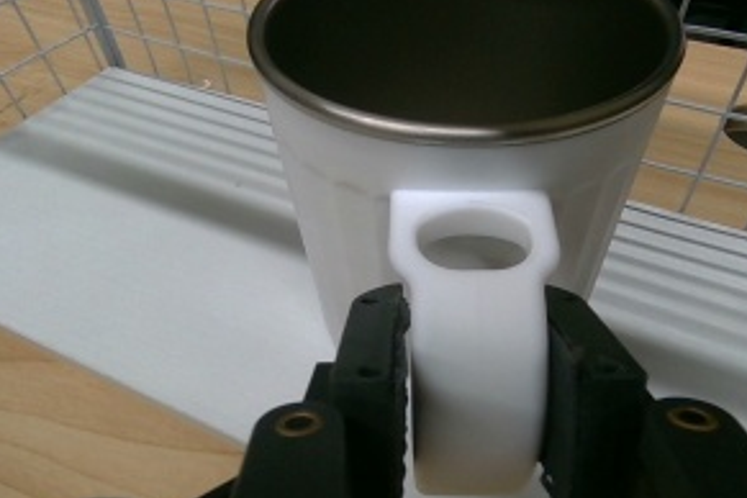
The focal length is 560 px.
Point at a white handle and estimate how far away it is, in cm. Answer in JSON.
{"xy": [473, 240], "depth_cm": 8.8}
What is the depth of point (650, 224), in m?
0.218
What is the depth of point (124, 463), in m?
0.176
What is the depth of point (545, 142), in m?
0.077
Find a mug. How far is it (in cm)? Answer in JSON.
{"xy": [412, 198], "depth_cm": 8.3}
